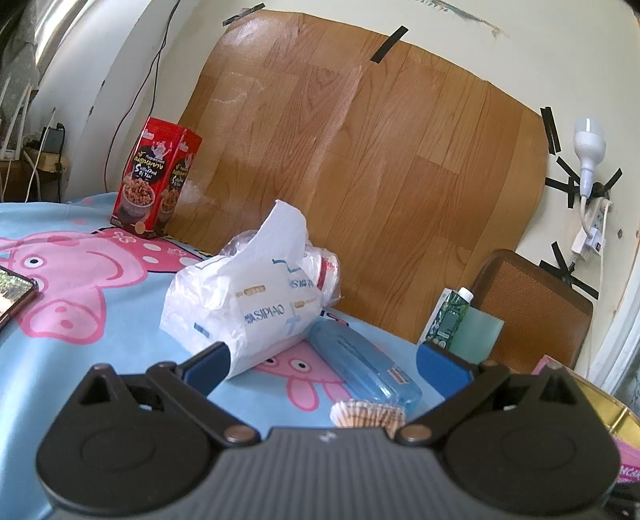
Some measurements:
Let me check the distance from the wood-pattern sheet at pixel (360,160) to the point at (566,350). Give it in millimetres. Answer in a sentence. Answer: Going straight from the wood-pattern sheet at pixel (360,160) to the point at (566,350) covers 600 millimeters.
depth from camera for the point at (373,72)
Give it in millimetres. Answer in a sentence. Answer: The range from the camera to the point at (373,72) is 468 millimeters.
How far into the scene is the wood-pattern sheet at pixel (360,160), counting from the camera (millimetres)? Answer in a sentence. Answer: The wood-pattern sheet at pixel (360,160) has a depth from the camera of 505 millimeters.
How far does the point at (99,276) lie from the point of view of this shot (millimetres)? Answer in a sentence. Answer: The point at (99,276) is at a depth of 233 millimeters.
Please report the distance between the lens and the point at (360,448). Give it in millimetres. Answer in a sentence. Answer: The camera is separated from the point at (360,448) by 53 millimeters.
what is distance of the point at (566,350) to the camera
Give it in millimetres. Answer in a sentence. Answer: The point at (566,350) sits 486 millimeters from the camera.
